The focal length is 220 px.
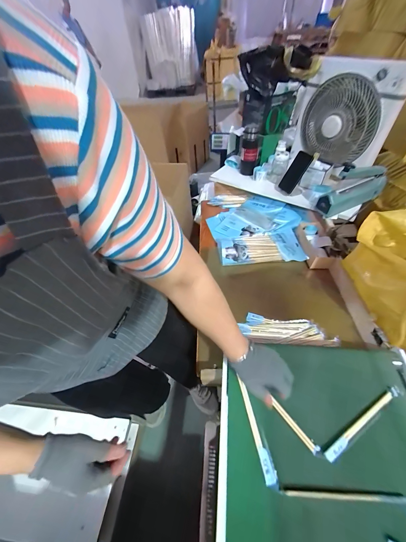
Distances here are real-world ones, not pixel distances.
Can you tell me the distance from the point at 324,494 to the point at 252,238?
2.487ft

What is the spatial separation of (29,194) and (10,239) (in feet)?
0.151

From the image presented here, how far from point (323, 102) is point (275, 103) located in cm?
18.7

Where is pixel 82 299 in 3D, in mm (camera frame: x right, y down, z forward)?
(-100, 24, 185)

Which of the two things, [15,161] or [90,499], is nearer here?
[15,161]

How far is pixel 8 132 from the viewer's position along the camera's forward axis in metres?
0.102

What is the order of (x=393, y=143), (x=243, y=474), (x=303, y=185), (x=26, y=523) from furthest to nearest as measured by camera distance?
1. (x=393, y=143)
2. (x=303, y=185)
3. (x=26, y=523)
4. (x=243, y=474)

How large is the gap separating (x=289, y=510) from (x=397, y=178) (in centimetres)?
154.7

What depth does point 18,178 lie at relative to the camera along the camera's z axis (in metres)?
0.111

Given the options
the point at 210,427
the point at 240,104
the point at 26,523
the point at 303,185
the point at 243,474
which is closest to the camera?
the point at 243,474

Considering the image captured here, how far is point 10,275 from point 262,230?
3.123 ft

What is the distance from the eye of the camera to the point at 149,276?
0.260m

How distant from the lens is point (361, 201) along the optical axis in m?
0.863

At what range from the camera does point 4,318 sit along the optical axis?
14.0 centimetres

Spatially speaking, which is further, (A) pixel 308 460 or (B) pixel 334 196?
(B) pixel 334 196

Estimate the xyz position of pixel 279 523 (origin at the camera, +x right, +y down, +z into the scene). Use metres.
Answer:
(0.146, 0.480, 0.423)

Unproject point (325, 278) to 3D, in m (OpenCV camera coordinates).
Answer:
(0.454, 0.028, 0.825)

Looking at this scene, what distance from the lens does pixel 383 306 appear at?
22.57 inches

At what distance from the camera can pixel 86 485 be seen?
12.88 inches

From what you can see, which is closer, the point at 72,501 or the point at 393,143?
the point at 72,501

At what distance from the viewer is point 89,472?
0.331 meters

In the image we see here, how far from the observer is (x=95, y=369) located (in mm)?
406

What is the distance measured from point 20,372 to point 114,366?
278mm
